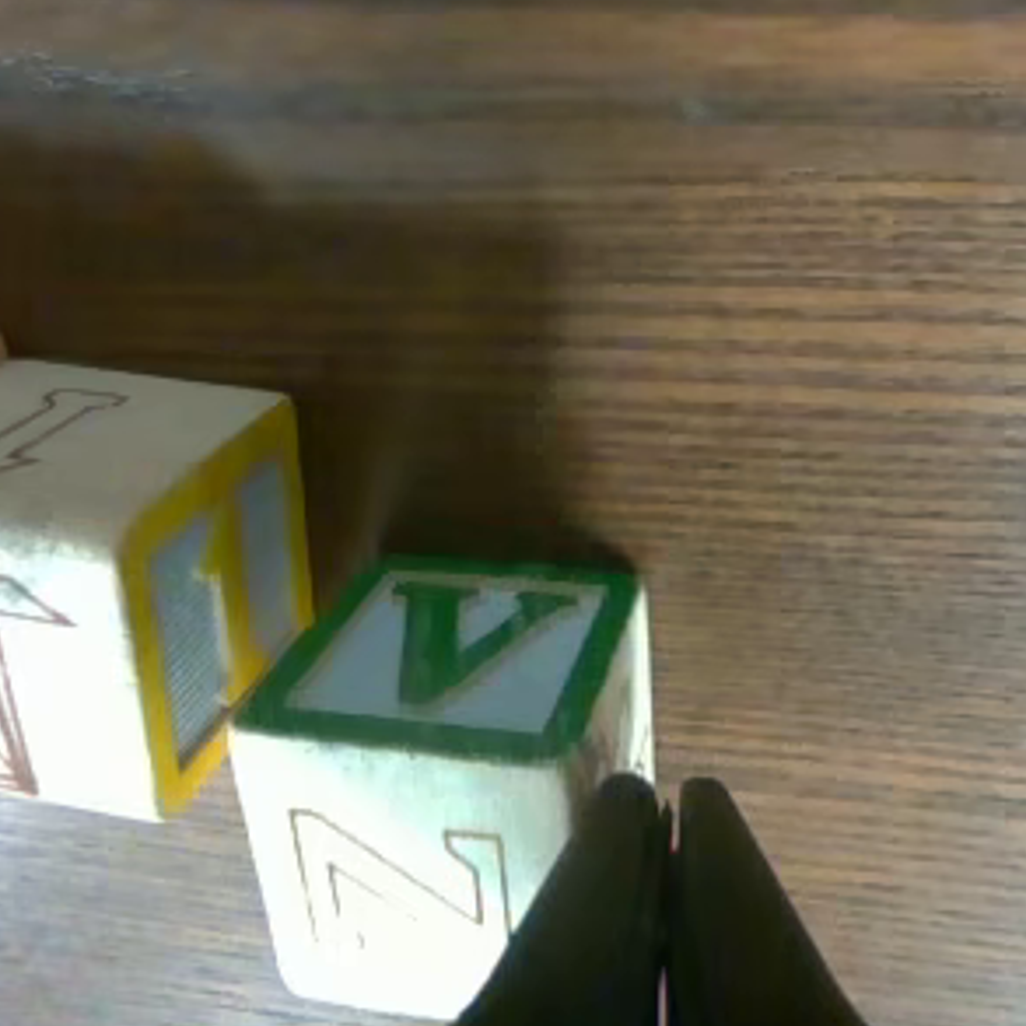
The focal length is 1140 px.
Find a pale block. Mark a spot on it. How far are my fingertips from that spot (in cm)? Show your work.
Where the fingertips would meet: at (656, 834), depth ≈ 9.5 cm
Pale block: at (50, 548), depth ≈ 8.8 cm
Ahead = object depth - fingertip depth = 8.8 - 9.5 = -0.7 cm
Right of the fingertips ≈ -4.7 cm
Down from the fingertips ≈ -2.5 cm
Straight-line distance = √(ahead² + right² + down²) = √((-0.7)² + (-4.7)² + (-2.5)²) = 5.4 cm
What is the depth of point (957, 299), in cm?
9.8
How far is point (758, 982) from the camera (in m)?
0.061
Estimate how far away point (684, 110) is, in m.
0.096
